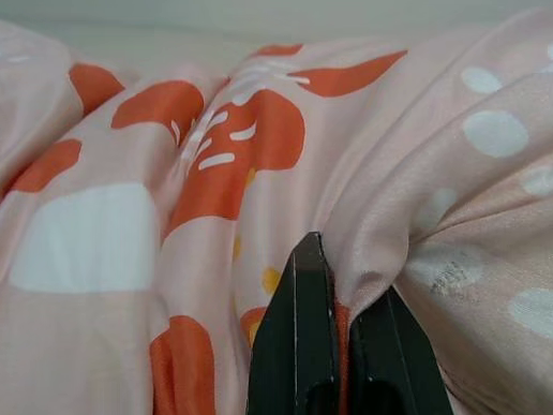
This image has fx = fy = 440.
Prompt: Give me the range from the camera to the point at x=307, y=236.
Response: 93 millimetres

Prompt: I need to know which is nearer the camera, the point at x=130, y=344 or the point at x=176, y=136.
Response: the point at x=130, y=344

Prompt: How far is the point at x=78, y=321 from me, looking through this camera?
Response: 113 millimetres

